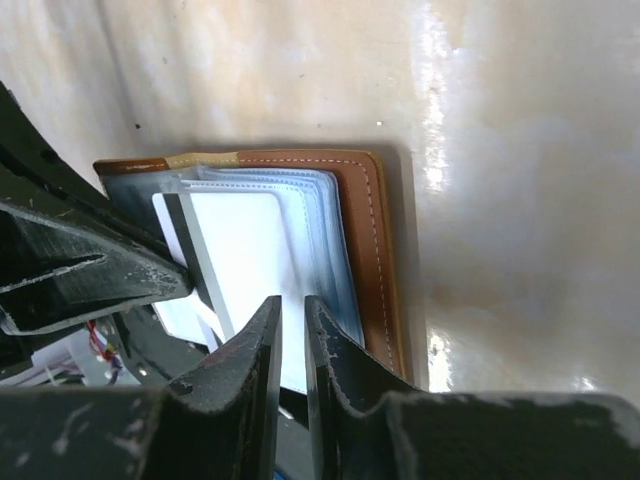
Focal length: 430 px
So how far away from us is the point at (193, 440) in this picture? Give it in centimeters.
About 4.4 cm

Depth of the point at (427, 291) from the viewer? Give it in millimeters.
About 123 mm

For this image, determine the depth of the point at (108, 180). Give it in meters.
About 0.196 m

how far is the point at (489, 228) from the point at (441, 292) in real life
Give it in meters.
About 0.025 m

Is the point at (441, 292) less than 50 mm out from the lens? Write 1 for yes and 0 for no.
0

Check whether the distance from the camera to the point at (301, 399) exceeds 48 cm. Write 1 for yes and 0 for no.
0

